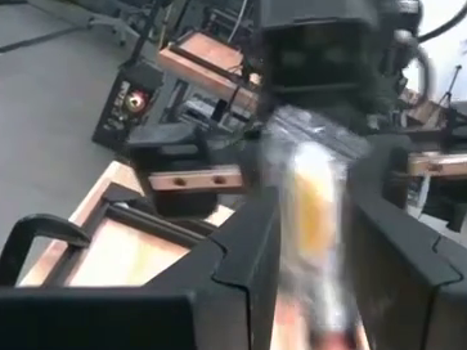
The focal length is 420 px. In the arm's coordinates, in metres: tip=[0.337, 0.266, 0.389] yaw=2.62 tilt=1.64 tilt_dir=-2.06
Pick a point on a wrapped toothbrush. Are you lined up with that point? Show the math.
Wrapped toothbrush: pixel (313, 216)
Spot straight below the gripper: (315, 201)
Offset right in the picture ~ 0.000 m
Offset up in the picture ~ -0.004 m
Picture right, in the arm's axes = (cos(yaw), sin(yaw)) = (cos(2.62), sin(2.62)) = (-0.867, 0.498)
Picture up, in the arm's axes = (-sin(yaw), cos(yaw)) = (-0.498, -0.867)
Move = offset right * picture right + offset up * picture up = 0.000 * (-0.867, 0.498) + (-0.004) * (-0.498, -0.867) = (0.002, 0.003) m
New position = tip + move = (0.337, 0.266) + (0.002, 0.003) = (0.339, 0.269) m
Length of the move = sqrt(0.002**2 + 0.003**2) = 0.004 m
Lined up (within 0.02 m)? 0.004 < 0.02, so yes
